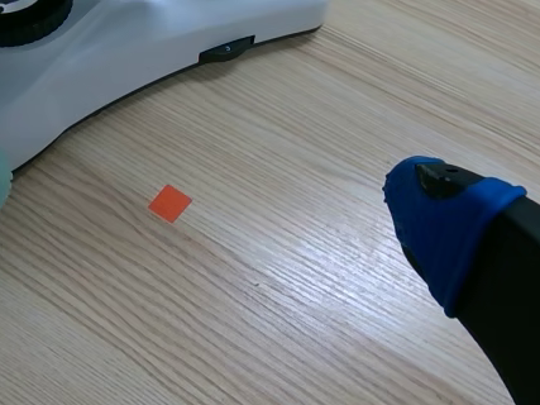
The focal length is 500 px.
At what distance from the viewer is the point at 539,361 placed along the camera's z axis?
8.1 centimetres

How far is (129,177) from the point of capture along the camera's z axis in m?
0.299

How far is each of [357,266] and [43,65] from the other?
20.8 centimetres

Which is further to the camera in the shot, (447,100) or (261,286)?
(447,100)

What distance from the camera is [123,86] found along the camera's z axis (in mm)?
296

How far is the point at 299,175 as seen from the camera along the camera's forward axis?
0.319 meters

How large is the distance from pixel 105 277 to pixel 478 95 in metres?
0.291

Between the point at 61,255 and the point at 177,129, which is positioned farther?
the point at 177,129

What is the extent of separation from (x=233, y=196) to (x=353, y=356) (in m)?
0.113

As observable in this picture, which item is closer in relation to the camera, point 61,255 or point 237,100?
point 61,255

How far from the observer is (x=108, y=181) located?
29.6 cm

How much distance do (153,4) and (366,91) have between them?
0.161 m

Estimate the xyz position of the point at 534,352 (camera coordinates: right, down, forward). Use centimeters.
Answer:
(4.1, 2.3, 8.2)

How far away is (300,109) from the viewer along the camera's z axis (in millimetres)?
341

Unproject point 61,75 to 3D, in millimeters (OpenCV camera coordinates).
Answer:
(-112, -68, 253)

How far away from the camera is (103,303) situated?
0.266 metres

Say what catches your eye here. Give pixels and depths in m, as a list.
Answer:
- microscope [151,27]: 0.280 m
- small tape square [168,204]: 0.296 m

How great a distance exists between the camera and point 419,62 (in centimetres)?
37.7
